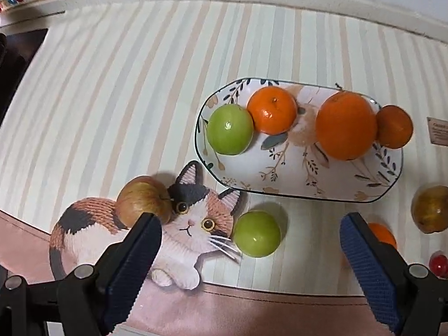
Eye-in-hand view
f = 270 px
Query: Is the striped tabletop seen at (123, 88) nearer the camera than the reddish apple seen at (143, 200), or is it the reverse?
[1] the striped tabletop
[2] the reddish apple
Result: [2]
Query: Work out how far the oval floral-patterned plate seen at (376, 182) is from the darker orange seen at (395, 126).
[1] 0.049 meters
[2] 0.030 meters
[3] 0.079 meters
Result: [3]
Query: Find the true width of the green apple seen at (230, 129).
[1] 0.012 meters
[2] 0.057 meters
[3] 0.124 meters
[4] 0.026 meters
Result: [2]
